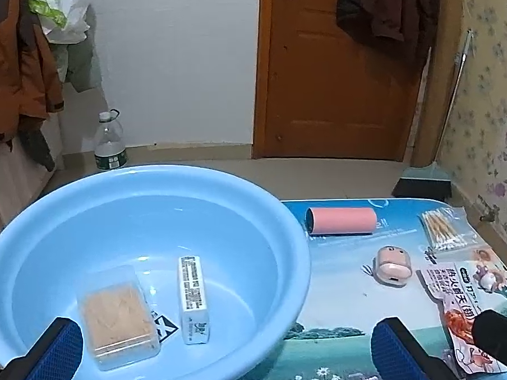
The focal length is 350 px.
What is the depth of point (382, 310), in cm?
31.4
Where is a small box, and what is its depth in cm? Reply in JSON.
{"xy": [194, 304], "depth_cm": 25.8}
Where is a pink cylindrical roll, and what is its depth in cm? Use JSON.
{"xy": [322, 221], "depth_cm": 39.8}
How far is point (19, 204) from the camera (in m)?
1.172
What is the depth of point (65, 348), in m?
0.093
